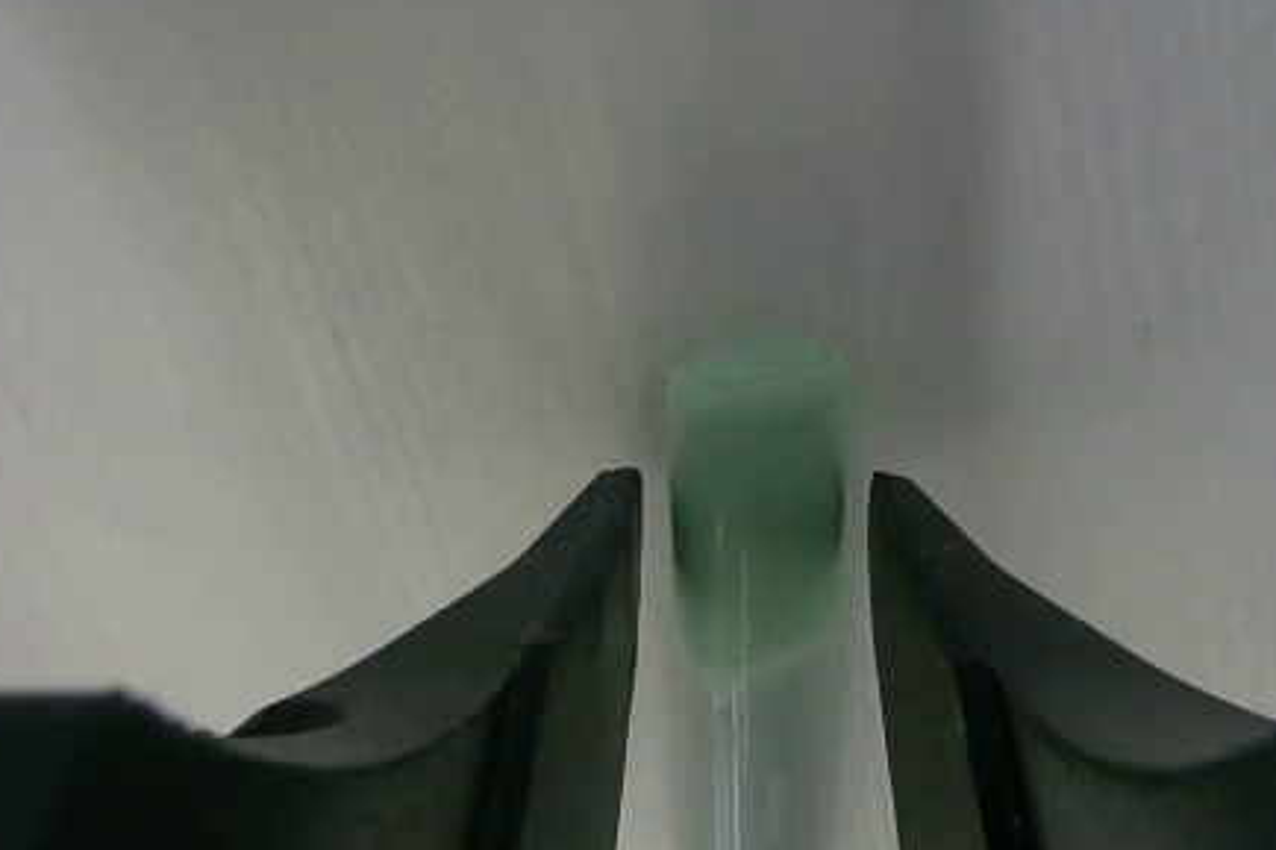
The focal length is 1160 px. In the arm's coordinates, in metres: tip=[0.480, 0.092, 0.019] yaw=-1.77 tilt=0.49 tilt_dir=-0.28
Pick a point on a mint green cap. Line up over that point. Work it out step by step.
Mint green cap: at (757, 422)
Where the gripper would land: (753, 500)
Offset right in the picture ≈ 0.000 m
Offset up in the picture ≈ 0.014 m
Picture right, in the arm's axes = (cos(yaw), sin(yaw)) = (cos(-1.77), sin(-1.77)) = (-0.198, -0.980)
Picture up, in the arm's axes = (-sin(yaw), cos(yaw)) = (0.980, -0.198)
Move = offset right × picture right + offset up × picture up = 0.000 × (-0.198, -0.980) + 0.014 × (0.980, -0.198) = (0.014, -0.003) m
Goal = tip + move = (0.480, 0.092) + (0.014, -0.003) = (0.494, 0.089) m
Length of the move = √(0.014² + (-0.003)²) = 0.014 m
Lined up to begin with (within 0.02 m)? 0.014 < 0.02, so yes
